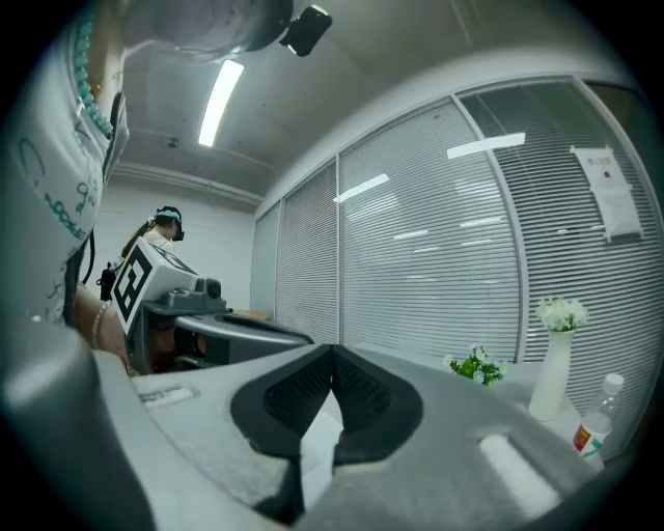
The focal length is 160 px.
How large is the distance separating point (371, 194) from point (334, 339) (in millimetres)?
1151

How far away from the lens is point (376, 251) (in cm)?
102.0

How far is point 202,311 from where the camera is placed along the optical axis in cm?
12.1

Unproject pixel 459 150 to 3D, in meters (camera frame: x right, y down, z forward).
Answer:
(0.744, -0.689, 0.657)

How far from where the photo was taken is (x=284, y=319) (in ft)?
5.654

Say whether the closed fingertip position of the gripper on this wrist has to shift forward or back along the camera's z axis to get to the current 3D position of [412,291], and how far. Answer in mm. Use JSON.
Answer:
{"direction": "forward", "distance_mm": 719}

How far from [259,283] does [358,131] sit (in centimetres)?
242.8

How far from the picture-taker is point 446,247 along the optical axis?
0.720m

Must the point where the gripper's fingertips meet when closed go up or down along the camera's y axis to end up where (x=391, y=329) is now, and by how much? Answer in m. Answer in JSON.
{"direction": "down", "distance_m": 0.329}

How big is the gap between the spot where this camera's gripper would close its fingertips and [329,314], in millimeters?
1185

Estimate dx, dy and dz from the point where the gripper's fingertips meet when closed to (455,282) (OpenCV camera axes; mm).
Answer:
(618, 30, 564)

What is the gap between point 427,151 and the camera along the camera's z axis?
799mm

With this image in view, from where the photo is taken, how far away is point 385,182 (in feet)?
3.332

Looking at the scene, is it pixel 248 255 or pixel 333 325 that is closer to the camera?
pixel 333 325

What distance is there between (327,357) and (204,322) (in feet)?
0.322

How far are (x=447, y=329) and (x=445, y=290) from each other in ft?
0.652

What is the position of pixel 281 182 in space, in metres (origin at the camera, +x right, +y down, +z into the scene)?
(-0.838, -1.342, 2.251)

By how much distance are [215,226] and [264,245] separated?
1.167 meters

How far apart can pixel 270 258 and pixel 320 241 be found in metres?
1.107

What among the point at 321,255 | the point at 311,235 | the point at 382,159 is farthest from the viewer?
the point at 311,235

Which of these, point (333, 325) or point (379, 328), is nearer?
point (379, 328)

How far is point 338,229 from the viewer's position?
1.252 m

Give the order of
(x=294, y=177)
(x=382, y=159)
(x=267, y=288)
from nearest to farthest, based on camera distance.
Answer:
(x=382, y=159) → (x=294, y=177) → (x=267, y=288)

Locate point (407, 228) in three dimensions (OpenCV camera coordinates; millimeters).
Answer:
(440, -227, 883)

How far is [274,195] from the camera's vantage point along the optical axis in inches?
93.49

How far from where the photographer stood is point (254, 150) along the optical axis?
7.983 feet
